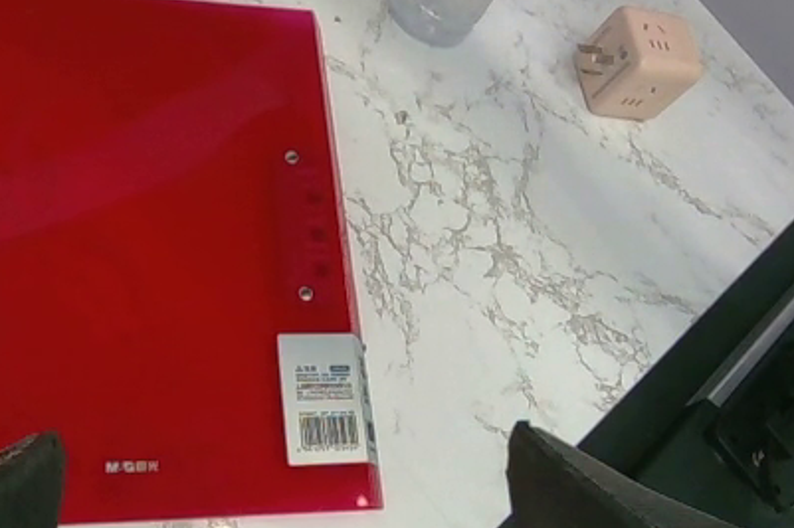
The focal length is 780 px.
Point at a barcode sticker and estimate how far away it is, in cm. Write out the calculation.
Position in the image: (329, 428)
Edge pixels: (322, 336), (332, 464)
Span in pixels = sqrt((332 - 322)**2 + (464 - 336)**2) = 128 px
Real span ~ 6.9 cm
Distance from the camera = focal length * real span / span in pixels = 780 * 6.9 / 128 = 42.0 cm
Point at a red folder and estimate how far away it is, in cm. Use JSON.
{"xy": [113, 234], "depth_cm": 40.8}
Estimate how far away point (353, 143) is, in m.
0.485
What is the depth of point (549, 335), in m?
0.481
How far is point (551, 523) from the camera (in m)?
0.123
